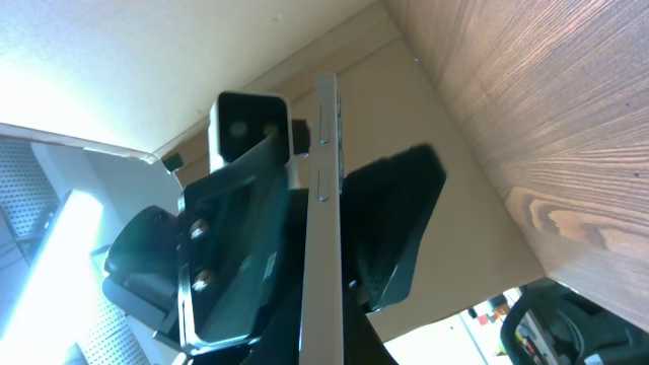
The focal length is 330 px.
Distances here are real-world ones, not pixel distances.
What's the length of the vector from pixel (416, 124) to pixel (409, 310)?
Roughly 18.3 in.
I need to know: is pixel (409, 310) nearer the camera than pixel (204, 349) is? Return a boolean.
false
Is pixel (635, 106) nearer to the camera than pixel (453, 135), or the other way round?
Pixel (635, 106) is nearer.
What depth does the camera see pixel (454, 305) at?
It's 31.6 in away.
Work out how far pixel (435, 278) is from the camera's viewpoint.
That's 31.8 in.
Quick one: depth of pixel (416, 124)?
Approximately 32.0 in.
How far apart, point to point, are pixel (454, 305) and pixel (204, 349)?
Approximately 32.2 in.
